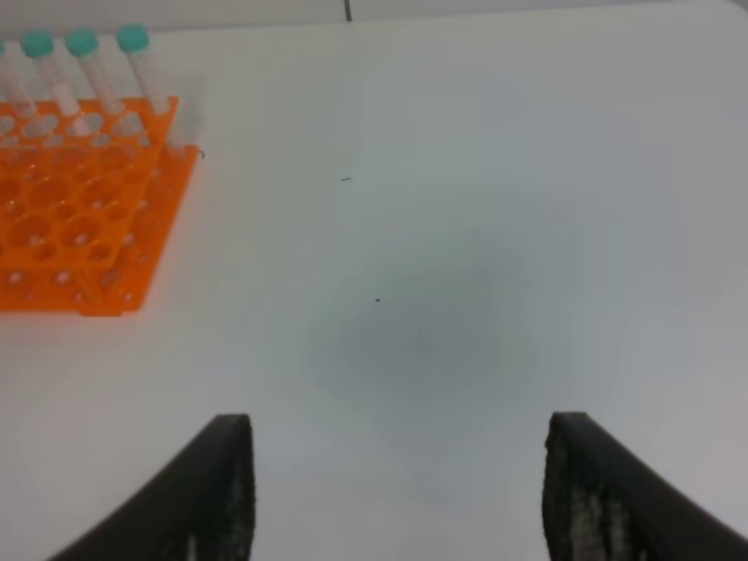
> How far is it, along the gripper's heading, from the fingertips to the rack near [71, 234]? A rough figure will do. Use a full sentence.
Ignoring sideways offset, the rack near [71, 234] is ahead of the fingertips along the gripper's pointing direction by 34cm.
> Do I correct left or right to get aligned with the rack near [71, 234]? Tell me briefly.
Measured against the claw, the rack near [71, 234] lies left.
